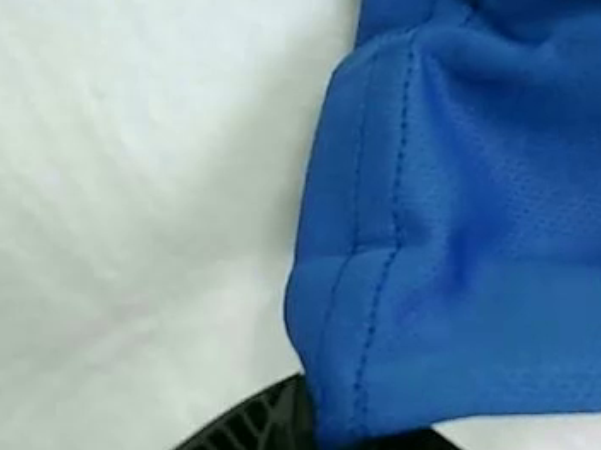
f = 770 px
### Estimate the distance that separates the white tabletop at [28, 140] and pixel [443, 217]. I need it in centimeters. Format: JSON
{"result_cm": 8.8}

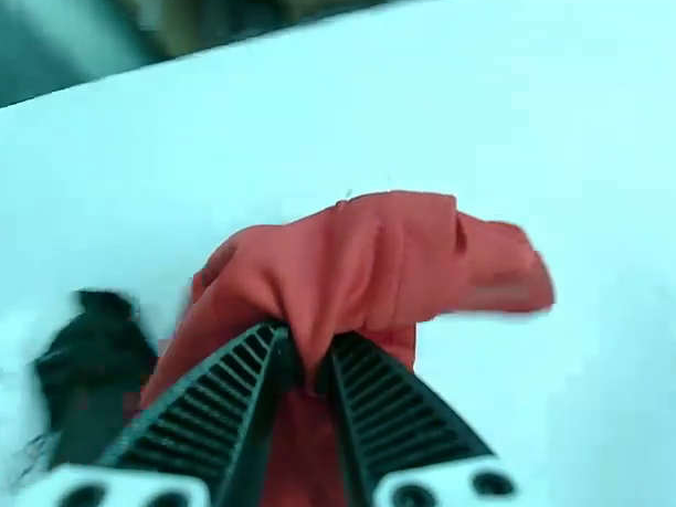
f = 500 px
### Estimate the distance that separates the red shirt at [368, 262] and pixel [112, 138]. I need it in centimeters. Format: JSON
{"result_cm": 39.8}

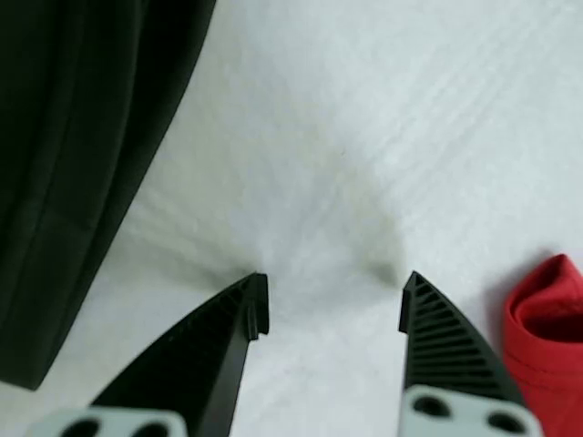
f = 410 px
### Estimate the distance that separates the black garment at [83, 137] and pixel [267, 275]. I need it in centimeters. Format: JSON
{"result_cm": 6.3}

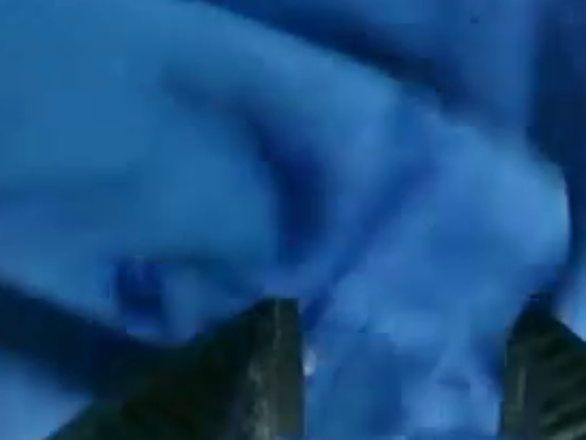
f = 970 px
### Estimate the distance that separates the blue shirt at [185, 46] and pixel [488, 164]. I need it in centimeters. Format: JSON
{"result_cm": 4.5}

